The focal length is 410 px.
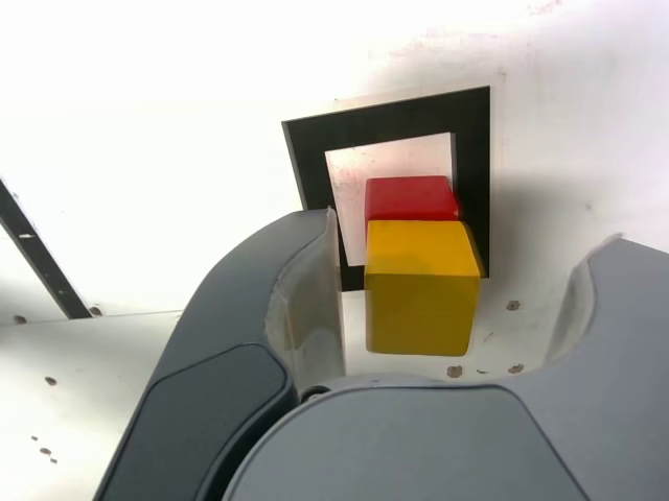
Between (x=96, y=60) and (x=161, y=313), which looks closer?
(x=96, y=60)

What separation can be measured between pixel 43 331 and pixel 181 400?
30.2cm

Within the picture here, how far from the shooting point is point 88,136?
0.700 feet

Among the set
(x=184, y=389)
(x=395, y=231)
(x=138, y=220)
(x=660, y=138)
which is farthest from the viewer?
(x=138, y=220)

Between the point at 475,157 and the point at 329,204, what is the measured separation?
0.08 metres

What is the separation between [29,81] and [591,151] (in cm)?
27.6

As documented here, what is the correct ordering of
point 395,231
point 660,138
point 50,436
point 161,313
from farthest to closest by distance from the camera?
1. point 50,436
2. point 161,313
3. point 660,138
4. point 395,231

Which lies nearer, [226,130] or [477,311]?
[226,130]

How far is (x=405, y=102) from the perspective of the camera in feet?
0.62

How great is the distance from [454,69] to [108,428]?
39.3 cm

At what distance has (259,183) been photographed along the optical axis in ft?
0.72

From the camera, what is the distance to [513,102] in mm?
184

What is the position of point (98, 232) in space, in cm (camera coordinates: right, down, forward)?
(-14.1, -1.1, 24.6)

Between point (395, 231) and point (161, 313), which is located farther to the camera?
point (161, 313)

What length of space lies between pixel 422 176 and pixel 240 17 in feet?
0.36

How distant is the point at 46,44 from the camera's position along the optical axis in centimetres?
19.1

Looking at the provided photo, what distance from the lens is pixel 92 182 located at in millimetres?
228

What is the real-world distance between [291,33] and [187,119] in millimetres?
67

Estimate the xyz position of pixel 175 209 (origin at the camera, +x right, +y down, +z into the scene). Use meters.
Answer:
(-0.089, -0.024, 0.232)

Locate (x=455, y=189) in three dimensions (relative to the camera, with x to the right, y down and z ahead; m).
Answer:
(0.063, -0.032, 0.209)

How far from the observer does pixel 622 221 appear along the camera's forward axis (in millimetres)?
208

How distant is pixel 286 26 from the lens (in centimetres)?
17.7

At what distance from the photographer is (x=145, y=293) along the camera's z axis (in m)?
0.27
